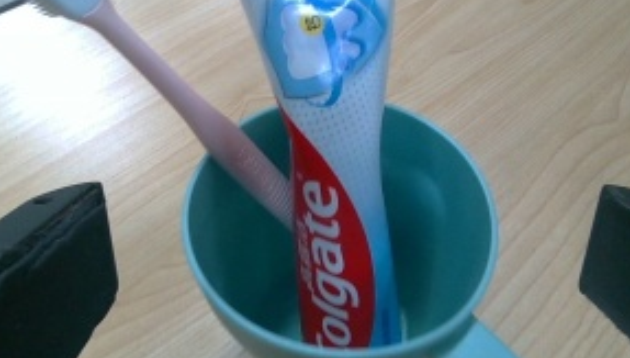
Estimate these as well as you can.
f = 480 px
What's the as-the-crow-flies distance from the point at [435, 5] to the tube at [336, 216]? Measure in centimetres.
They're about 29.4 centimeters apart.
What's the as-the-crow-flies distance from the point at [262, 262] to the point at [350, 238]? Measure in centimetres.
They're about 7.1 centimeters apart.
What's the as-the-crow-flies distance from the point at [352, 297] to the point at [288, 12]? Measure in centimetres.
They're about 7.9 centimeters apart.
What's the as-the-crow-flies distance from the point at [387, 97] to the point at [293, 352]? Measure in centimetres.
They're about 22.2 centimeters apart.
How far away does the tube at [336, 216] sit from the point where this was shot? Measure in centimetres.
12.5 centimeters or so.
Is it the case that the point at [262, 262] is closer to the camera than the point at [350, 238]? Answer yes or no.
no
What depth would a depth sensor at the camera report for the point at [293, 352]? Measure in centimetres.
The depth is 11.0 centimeters.
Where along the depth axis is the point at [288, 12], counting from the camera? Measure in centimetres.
I'd say 11.1 centimeters.
